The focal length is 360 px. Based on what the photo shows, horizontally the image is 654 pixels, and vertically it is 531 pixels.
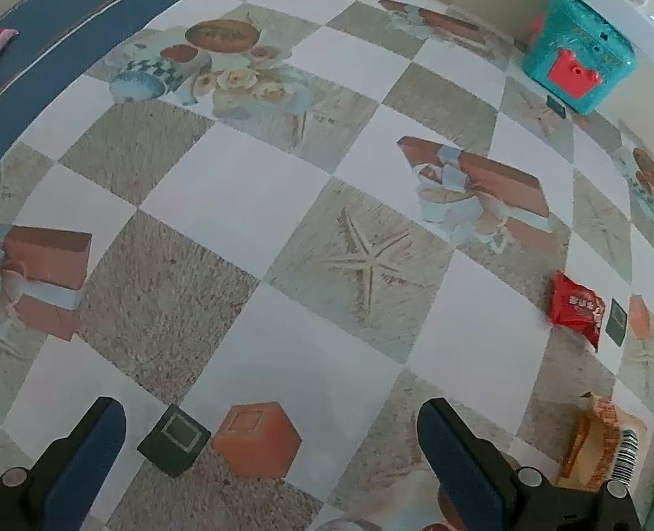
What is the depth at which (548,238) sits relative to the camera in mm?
174

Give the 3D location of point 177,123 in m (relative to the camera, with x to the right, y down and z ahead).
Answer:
(-0.073, -0.075, 0.165)

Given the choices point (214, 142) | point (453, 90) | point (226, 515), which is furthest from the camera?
point (453, 90)

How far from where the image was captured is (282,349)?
0.434 feet

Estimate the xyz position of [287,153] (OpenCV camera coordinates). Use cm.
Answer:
(-1.7, -5.3, 16.5)

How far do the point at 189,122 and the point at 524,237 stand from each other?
0.182m

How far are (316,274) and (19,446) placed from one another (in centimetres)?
15.1

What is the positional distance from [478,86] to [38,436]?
1.043 feet

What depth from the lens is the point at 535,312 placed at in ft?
0.512

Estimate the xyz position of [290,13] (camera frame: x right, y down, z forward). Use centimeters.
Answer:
(-1.8, -18.6, 21.7)

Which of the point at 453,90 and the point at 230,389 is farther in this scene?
the point at 453,90

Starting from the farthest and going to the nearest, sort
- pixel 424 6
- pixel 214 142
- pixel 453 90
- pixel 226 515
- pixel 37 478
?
pixel 424 6 > pixel 453 90 > pixel 214 142 > pixel 226 515 > pixel 37 478

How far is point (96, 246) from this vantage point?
0.135 meters

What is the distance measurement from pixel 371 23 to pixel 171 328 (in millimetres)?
247

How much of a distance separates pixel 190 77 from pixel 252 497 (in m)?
0.214

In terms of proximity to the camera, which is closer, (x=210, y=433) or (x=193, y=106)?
(x=210, y=433)

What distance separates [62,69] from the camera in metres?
0.176

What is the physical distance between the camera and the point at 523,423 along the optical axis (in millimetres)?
136

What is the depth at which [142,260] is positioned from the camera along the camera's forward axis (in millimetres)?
136

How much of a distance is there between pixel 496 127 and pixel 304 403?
0.641ft

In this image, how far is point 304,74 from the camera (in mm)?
189

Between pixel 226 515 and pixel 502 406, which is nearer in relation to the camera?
pixel 226 515

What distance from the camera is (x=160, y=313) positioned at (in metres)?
0.129
